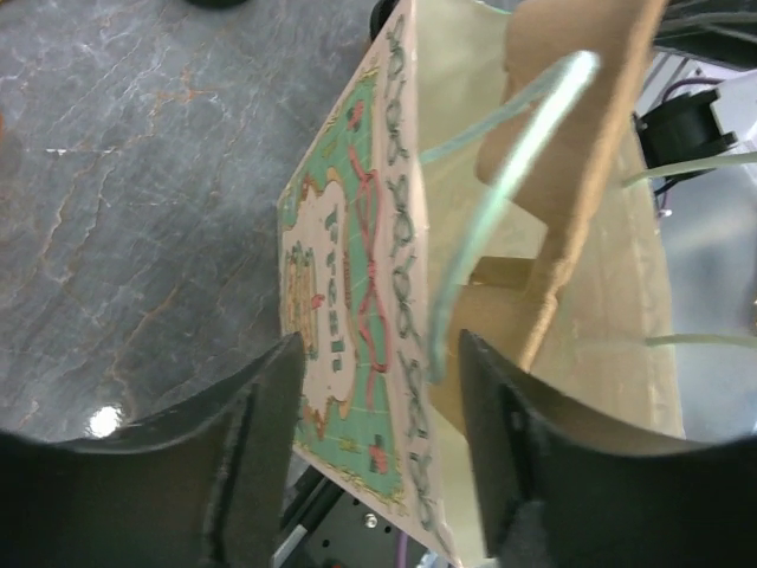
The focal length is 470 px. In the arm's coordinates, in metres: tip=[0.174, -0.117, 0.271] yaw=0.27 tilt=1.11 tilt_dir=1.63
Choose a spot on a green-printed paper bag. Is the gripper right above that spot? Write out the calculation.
Green-printed paper bag: pixel (356, 356)
Where the gripper would land: (263, 361)
Error right in the image ≈ 0.011 m
Error up in the image ≈ -0.003 m
Image right, in the arm's axes = (cos(yaw), sin(yaw)) = (cos(0.27), sin(0.27)) = (0.964, 0.267)
Image up, in the arm's axes = (-sin(yaw), cos(yaw)) = (-0.267, 0.964)
Move = error right × image right + error up × image up = 0.011 × (0.964, 0.267) + (-0.003) × (-0.267, 0.964) = (0.011, 0.000) m
New position = tip + move = (0.174, -0.117) + (0.011, 0.000) = (0.185, -0.117) m
Distance to move = √(0.011² + 0.000²) = 0.011 m
Lined up (within 0.02 m)? 0.011 < 0.02, so yes
